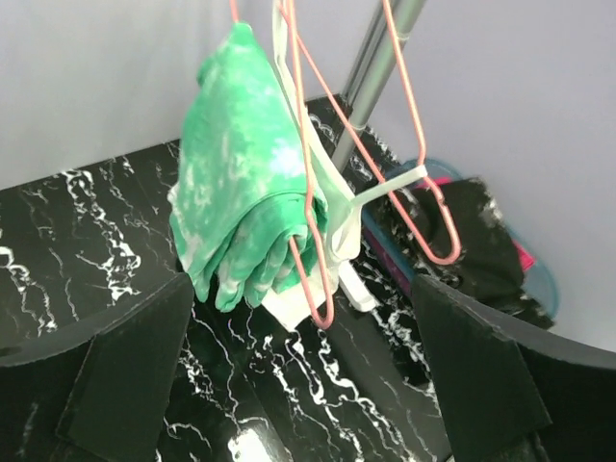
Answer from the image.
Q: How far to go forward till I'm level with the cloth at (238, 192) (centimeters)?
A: 14.5 cm
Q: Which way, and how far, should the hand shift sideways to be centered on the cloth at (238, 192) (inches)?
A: left by 2.3 in
